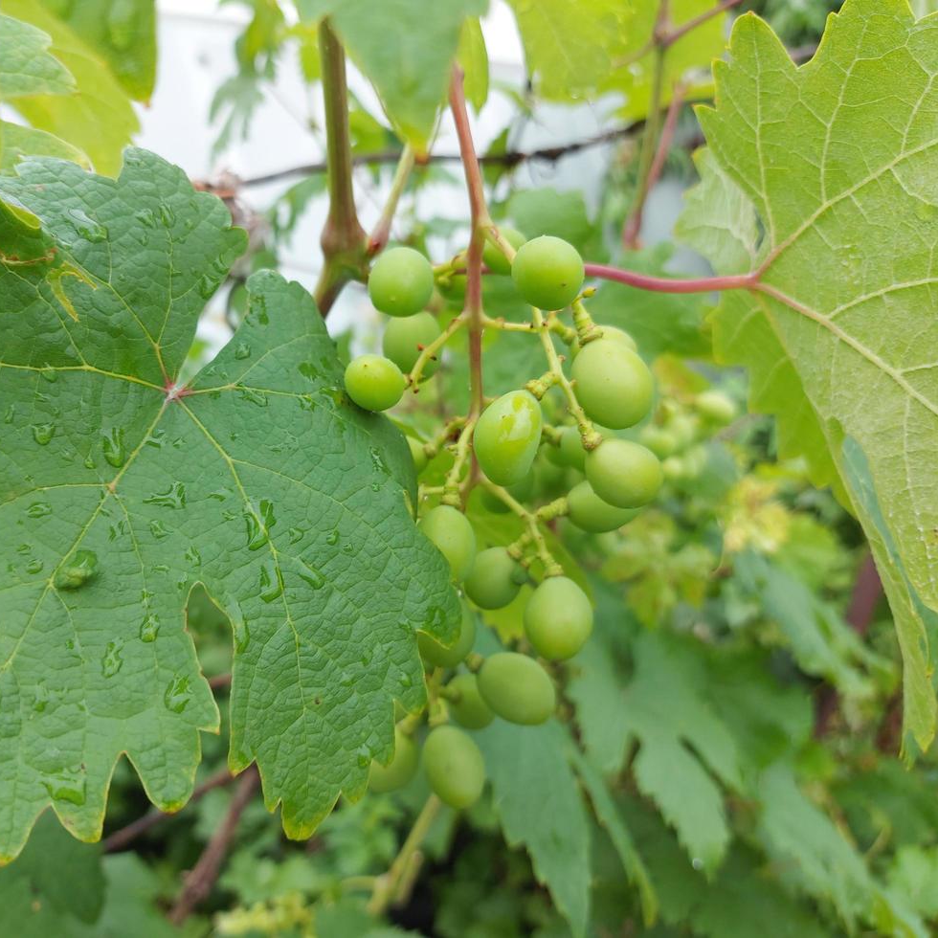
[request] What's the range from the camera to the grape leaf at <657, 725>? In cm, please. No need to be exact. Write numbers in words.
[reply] thirty-one centimetres
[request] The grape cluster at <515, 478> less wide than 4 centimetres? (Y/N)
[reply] N
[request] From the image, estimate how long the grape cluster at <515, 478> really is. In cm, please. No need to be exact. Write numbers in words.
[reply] ten centimetres
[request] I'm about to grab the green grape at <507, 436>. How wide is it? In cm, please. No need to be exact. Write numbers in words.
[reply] one centimetre
